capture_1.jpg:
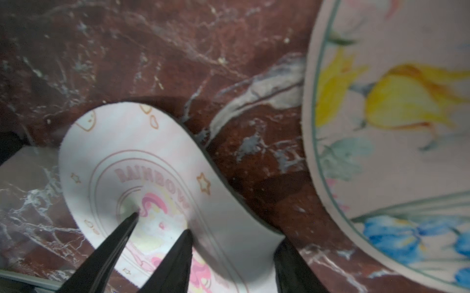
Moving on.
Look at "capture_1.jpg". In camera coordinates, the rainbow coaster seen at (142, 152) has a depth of 3.5 inches.
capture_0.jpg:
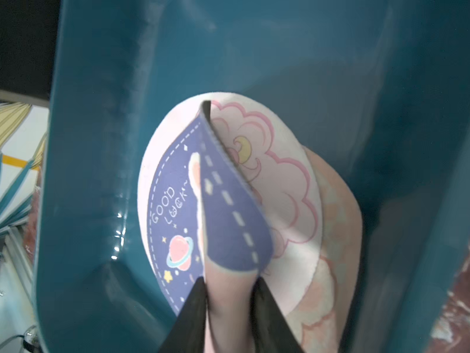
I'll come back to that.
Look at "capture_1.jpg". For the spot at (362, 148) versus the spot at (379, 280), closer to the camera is the spot at (362, 148).
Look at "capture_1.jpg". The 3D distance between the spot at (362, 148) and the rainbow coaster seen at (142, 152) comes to 4.1 inches.
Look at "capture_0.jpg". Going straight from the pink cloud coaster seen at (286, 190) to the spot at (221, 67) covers 4.2 inches.
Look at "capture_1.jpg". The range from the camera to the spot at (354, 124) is 2.5 inches.
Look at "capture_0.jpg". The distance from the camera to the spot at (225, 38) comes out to 6.3 inches.
